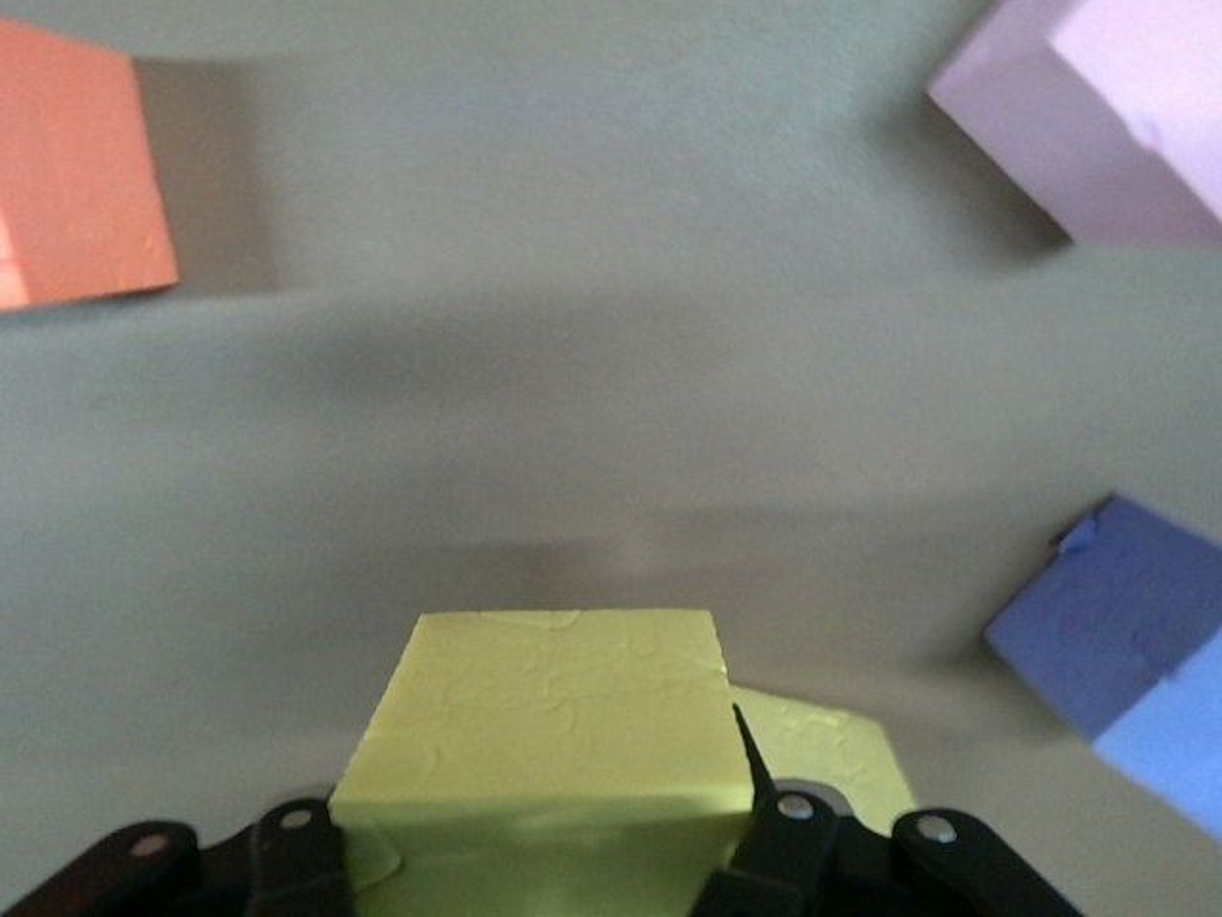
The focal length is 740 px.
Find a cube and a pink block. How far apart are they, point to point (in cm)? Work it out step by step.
Cube: pixel (548, 763), depth ~ 11.1 cm
Pink block: pixel (83, 218), depth ~ 18.8 cm
Difference in the image plane ~ 16.6 cm
Depth difference = 18.8 - 11.1 = 7.7 cm
Total distance = sqrt(difference in the image plane**2 + depth difference**2) = sqrt(16.6**2 + 7.7**2) = 18.3 cm
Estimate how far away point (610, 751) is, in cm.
11.4
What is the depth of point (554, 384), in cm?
22.5
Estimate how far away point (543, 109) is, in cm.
20.1
